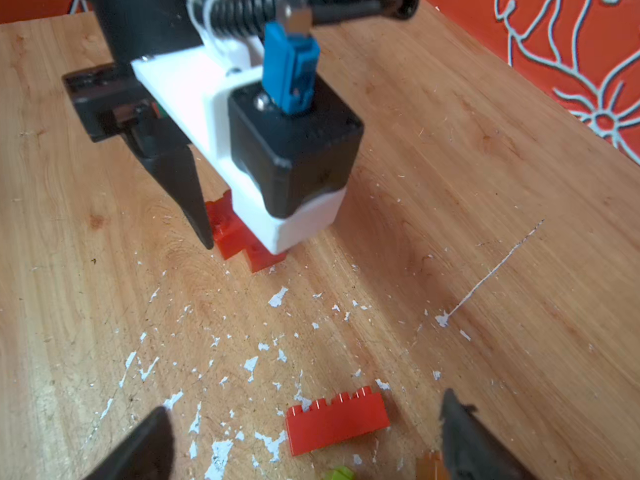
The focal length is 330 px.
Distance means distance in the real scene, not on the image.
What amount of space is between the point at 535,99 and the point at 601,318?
311 millimetres

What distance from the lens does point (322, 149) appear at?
0.098 metres

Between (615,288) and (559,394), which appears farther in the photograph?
(615,288)

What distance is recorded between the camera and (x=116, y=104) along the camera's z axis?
0.139 meters

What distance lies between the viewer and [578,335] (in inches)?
11.91

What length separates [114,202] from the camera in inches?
11.85

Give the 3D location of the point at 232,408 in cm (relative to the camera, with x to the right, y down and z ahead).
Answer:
(-6.2, 10.9, 23.2)

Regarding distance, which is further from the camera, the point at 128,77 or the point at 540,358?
the point at 540,358

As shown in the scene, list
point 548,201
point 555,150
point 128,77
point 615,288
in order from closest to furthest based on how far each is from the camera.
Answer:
point 128,77, point 615,288, point 548,201, point 555,150

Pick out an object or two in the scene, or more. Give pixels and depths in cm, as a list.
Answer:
- long red brick [335,420]: 21.1 cm
- brown brick [433,478]: 20.8 cm

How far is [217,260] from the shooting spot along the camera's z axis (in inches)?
11.28

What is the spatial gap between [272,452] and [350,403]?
0.061 m

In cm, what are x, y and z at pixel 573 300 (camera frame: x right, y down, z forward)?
(23.6, 5.2, 32.1)

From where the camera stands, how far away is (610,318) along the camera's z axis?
316mm

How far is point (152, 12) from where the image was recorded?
0.433ft

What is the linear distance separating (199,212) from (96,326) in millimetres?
137

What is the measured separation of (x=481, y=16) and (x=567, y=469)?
23.36 inches

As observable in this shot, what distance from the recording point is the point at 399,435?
0.785 feet
